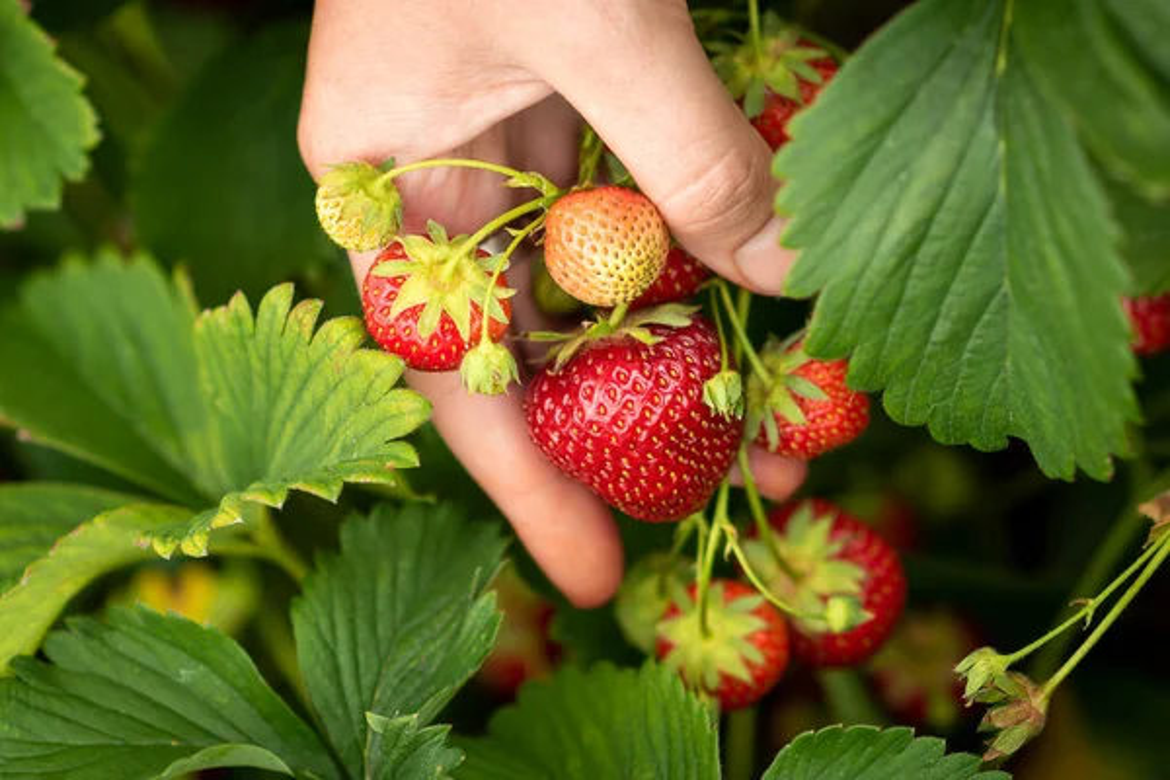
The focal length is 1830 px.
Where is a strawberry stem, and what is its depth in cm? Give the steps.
Pixel: (476, 164)
Edge pixels: (383, 174), (558, 188)
Size in the image = √((558 - 383)² + (188 - 174)²) = 176 px
Actual size ≈ 3.0 cm
Distance = focal length × actual size / size in the image = 1830 × 3.0 / 176 = 31.2 cm
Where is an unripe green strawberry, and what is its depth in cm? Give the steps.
Pixel: (605, 244)
Edge pixels: (545, 242), (669, 248)
Size in the image = √((669 - 545)² + (248 - 242)²) = 124 px
Actual size ≈ 2.1 cm
Distance = focal length × actual size / size in the image = 1830 × 2.1 / 124 = 31.0 cm
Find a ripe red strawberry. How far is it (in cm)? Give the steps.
Pixel: (638, 420)
Edge pixels: (537, 377), (730, 461)
Size in the image = √((730 - 537)² + (461 - 377)²) = 210 px
Actual size ≈ 3.7 cm
Distance = focal length × actual size / size in the image = 1830 × 3.7 / 210 = 32.2 cm
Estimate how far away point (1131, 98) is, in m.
0.27
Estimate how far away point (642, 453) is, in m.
0.32
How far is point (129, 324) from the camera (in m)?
0.41
